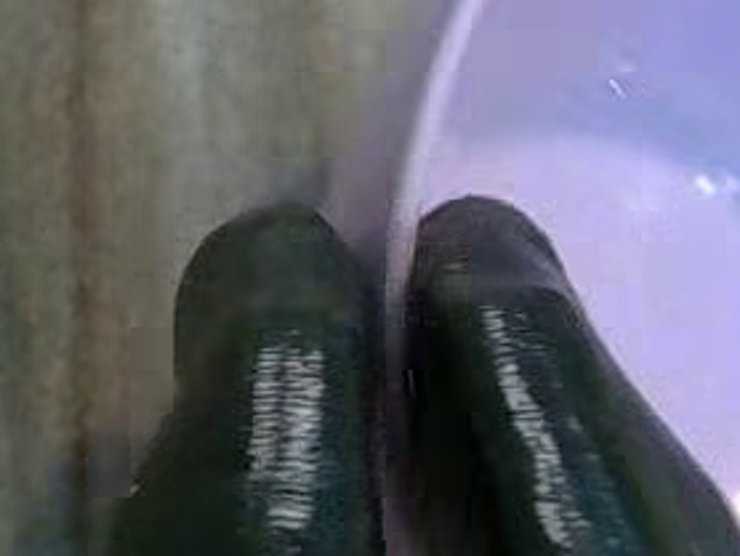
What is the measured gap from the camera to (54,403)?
0.12 meters

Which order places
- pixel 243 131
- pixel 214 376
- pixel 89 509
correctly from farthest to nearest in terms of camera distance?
1. pixel 243 131
2. pixel 89 509
3. pixel 214 376

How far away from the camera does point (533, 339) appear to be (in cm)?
7.1

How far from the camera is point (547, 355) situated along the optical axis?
70 mm

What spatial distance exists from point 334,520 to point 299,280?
21mm

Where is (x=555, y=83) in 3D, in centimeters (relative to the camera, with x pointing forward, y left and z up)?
(14.9, -2.5, 2.7)

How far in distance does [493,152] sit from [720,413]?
0.06m

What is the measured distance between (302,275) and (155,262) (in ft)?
0.20

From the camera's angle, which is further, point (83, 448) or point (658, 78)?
point (658, 78)

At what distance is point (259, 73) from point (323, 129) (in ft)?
0.04

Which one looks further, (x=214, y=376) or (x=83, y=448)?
(x=83, y=448)

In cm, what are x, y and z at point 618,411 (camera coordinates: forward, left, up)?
(6.8, -1.5, -0.8)

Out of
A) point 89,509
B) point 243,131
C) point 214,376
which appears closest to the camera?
point 214,376

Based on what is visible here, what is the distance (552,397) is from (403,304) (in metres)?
0.02

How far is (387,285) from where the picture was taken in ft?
0.30

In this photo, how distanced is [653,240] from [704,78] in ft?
0.08

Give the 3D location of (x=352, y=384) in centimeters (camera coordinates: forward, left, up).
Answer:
(6.8, 0.1, -0.7)

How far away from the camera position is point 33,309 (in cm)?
12.1

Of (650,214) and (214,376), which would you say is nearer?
(214,376)

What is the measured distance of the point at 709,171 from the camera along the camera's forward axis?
169mm

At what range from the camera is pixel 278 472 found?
0.197 ft

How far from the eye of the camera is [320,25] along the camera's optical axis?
0.16 m

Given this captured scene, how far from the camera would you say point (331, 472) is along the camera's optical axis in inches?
2.42
